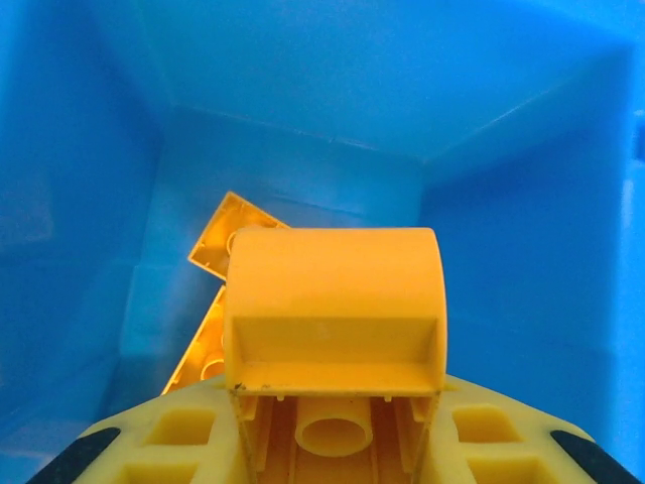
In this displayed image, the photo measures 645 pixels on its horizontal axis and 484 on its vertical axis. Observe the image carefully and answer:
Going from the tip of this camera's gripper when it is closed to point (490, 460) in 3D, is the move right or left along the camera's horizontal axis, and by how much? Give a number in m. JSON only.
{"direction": "right", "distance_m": 0.022}

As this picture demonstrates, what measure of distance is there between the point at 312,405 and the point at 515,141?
11.7cm

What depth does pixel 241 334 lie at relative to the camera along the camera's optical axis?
0.06m

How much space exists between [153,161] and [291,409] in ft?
0.41

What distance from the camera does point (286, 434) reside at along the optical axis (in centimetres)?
7.4

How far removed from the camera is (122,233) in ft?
0.47

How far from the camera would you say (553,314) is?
0.11 meters

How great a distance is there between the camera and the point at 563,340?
0.10 m

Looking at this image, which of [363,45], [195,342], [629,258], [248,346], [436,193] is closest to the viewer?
[248,346]

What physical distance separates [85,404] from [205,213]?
3.31 inches

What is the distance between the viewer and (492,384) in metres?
0.13

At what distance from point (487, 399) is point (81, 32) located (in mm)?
121

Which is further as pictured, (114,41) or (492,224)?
(492,224)

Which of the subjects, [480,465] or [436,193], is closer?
[480,465]

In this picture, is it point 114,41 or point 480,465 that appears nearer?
point 480,465

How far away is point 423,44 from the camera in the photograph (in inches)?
4.70

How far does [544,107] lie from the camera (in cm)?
12.5

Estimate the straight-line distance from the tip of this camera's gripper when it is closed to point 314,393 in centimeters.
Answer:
4.1

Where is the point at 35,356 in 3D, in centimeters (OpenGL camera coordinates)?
(-7.3, -2.9, -9.8)

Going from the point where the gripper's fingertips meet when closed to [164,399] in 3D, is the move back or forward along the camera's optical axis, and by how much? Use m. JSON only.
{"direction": "back", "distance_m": 0.021}

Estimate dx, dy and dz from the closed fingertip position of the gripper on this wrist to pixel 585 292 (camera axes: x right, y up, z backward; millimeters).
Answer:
(65, 22, -8)

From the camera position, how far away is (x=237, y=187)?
0.580 feet

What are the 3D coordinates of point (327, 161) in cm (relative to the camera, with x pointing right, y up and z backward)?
(0.0, 3.8, -18.7)

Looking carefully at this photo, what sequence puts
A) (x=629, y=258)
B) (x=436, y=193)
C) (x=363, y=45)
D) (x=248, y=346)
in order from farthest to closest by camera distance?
(x=436, y=193) > (x=363, y=45) > (x=629, y=258) > (x=248, y=346)

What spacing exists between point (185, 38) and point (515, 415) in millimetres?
141

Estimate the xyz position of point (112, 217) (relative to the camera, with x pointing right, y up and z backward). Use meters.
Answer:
(-0.071, 0.008, -0.130)

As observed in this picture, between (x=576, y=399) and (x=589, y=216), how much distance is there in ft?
0.15
